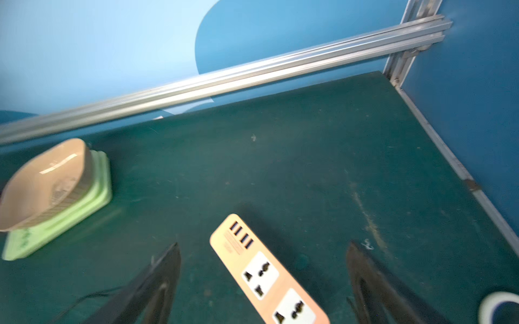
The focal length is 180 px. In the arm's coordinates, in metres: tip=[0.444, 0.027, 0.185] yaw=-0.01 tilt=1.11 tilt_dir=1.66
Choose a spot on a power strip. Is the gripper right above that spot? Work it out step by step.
Power strip: pixel (266, 275)
Spot straight below the gripper: (285, 277)
Gap right in the image ≈ -0.022 m
Gap up in the image ≈ 0.002 m
Image right, in the arm's axes = (cos(yaw), sin(yaw)) = (cos(-0.01), sin(-0.01)) = (1.000, -0.010)
Image up, in the arm's axes = (-sin(yaw), cos(yaw)) = (0.010, 1.000)
Move = gap right × image right + gap up × image up = -0.022 × (1.000, -0.010) + 0.002 × (0.010, 1.000) = (-0.022, 0.002) m
Goal = tip + move = (0.444, 0.027) + (-0.022, 0.002) = (0.422, 0.029) m
Length of the move = √((-0.022)² + 0.002²) = 0.022 m
Lined up (within 0.02 m)? 0.022 ≥ 0.02, so no
